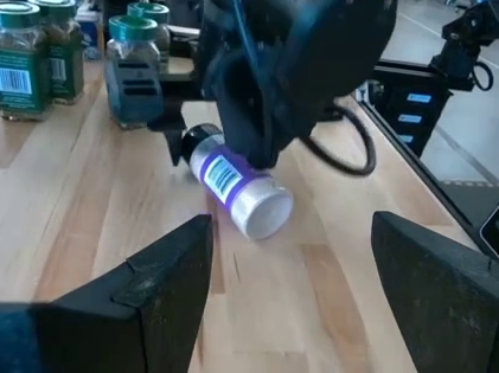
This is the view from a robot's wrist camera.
Are you pointing at the black lid near x=199, y=132 closely enough that the miss is under 3 cm? (Y/N)
N.
Along the gripper's pointing direction, how far is the fingertip plane from the black lid near x=199, y=132? Use centimetres. Digits only.
21.9
teleop check: sideways distance from claw to the dark-lidded jar near x=152, y=11? Use centimetres.
left 12.0
how far is the dark-lidded jar near x=152, y=11 off the gripper line vertically in the hand cam
Use centimetres.
up 6.9
